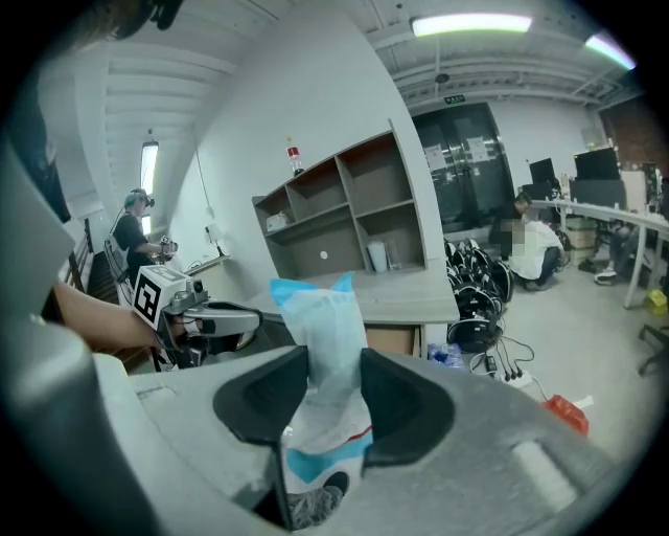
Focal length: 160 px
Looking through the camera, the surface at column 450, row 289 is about 16.2 inches away.
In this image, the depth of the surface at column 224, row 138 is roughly 38.4 inches.
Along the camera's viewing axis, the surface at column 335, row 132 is 24.6 inches out.
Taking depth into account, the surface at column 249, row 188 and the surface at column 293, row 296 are 50.2 inches apart.
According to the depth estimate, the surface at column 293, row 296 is 3.8 inches from the camera.
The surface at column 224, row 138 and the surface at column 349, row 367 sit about 71.5 inches from each other.
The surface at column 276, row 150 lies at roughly 31.4 inches from the camera.
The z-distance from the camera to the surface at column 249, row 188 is 40.1 inches.
